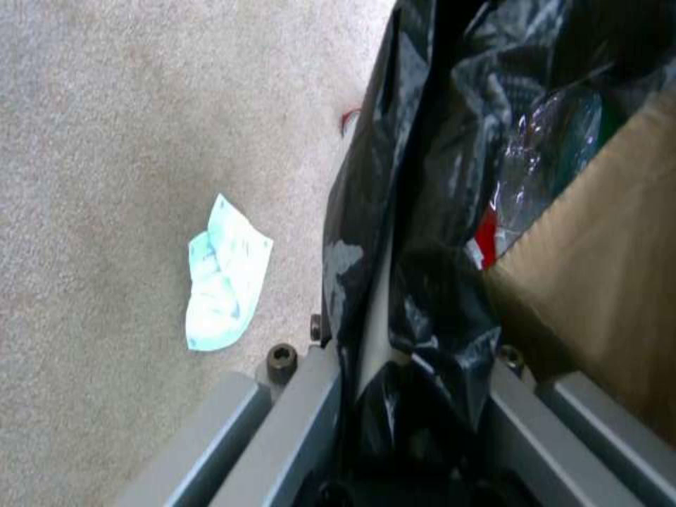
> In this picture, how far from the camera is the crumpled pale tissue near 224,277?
388 millimetres
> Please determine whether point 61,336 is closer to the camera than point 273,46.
yep
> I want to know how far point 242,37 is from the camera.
429 millimetres
